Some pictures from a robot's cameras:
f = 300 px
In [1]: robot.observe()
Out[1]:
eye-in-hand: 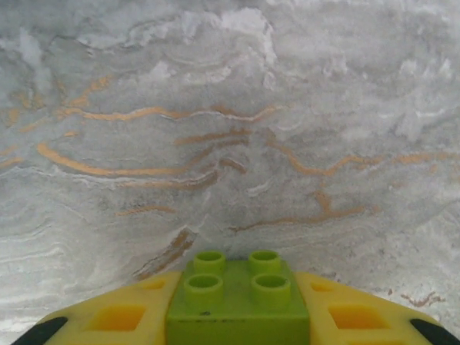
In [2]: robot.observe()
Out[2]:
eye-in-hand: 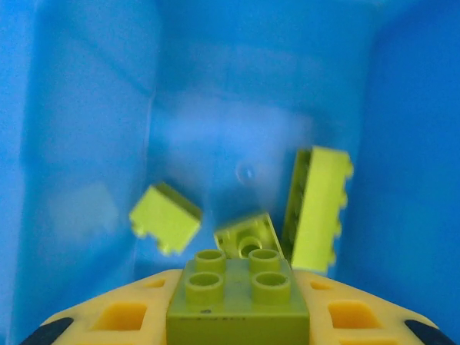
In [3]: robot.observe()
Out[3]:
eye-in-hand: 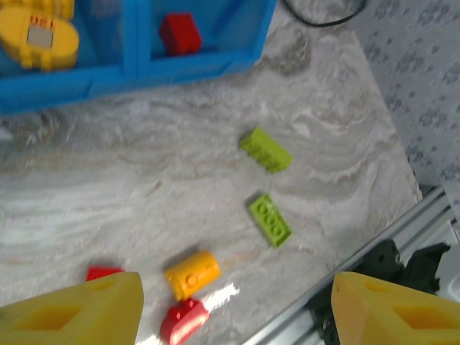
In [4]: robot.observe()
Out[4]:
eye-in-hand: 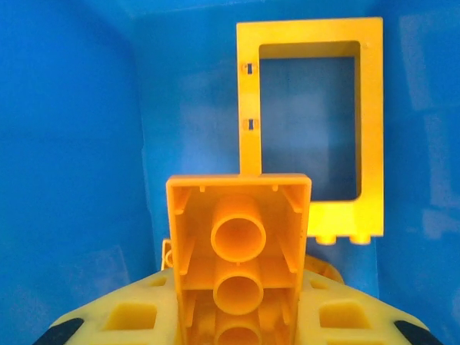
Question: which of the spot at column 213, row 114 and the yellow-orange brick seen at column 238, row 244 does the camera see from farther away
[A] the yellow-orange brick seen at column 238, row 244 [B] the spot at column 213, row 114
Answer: B

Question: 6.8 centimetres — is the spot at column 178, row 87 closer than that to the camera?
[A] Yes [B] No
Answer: B

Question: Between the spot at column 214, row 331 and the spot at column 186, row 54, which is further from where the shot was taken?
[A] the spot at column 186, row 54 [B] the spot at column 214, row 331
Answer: A

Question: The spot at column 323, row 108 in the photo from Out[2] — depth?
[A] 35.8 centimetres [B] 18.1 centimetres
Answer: B

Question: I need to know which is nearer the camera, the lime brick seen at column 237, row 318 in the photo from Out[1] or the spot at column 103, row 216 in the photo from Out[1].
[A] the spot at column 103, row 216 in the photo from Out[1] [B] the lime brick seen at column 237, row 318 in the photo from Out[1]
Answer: B

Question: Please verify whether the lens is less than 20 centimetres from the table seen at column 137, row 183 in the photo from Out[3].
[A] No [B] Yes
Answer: A

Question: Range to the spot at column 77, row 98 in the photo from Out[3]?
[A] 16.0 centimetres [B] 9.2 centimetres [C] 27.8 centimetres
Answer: C

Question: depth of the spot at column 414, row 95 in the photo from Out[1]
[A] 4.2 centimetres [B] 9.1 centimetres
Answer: B

